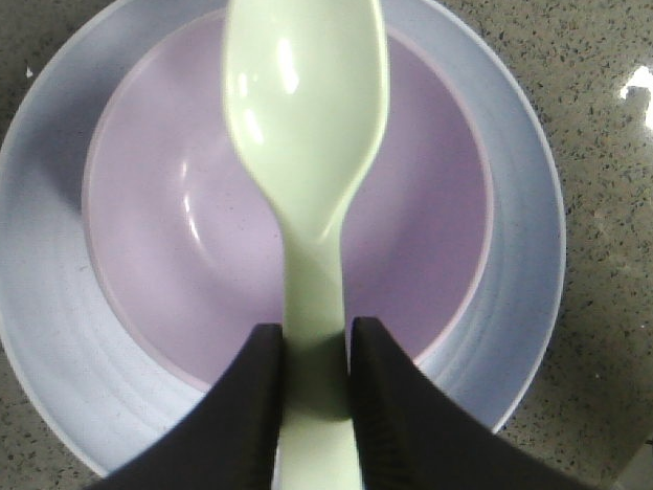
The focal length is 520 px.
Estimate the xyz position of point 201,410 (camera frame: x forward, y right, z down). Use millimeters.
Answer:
(81, -19, 26)

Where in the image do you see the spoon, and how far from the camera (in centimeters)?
(305, 132), 12.5 centimeters

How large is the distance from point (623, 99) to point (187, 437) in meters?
0.269

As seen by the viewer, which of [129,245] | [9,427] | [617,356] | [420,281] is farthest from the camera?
[617,356]

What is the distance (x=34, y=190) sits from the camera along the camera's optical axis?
0.652ft

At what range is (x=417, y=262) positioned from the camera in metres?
0.208

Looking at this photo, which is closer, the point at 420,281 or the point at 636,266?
the point at 420,281

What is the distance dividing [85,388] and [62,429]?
0.017m

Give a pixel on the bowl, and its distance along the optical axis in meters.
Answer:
[179,225], 0.212 meters

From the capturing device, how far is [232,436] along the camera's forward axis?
74 millimetres

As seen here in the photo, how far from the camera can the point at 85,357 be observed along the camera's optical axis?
0.682ft

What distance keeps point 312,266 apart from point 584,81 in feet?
0.683

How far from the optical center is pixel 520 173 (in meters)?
0.233

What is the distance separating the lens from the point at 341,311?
0.364 feet

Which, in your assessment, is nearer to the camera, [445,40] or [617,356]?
[445,40]

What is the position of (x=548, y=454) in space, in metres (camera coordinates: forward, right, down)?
(0.254, 0.105, 0.099)

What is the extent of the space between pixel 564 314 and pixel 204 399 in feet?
0.727

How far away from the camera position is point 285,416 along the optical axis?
4.33 inches

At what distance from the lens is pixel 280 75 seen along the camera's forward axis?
128mm
